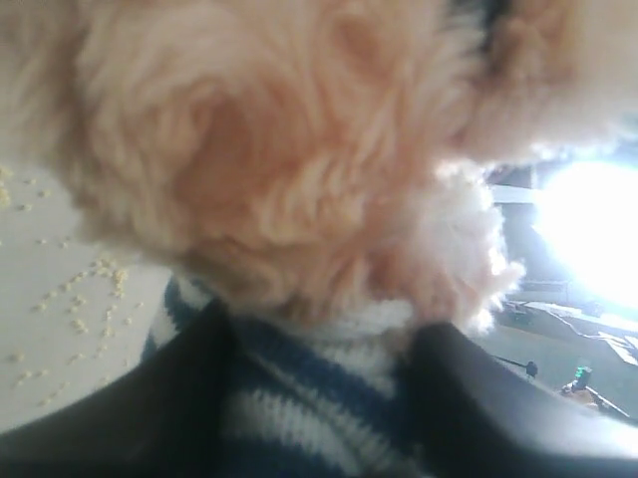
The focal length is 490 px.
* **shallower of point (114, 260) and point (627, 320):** point (114, 260)
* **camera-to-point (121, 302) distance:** 182 millimetres
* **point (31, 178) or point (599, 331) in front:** point (31, 178)
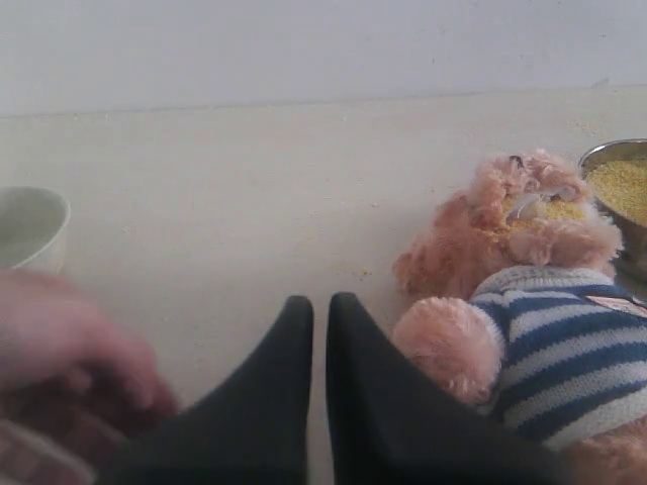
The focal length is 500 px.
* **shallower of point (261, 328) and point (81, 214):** point (261, 328)
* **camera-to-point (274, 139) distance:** 573 millimetres
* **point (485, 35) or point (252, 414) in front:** point (252, 414)
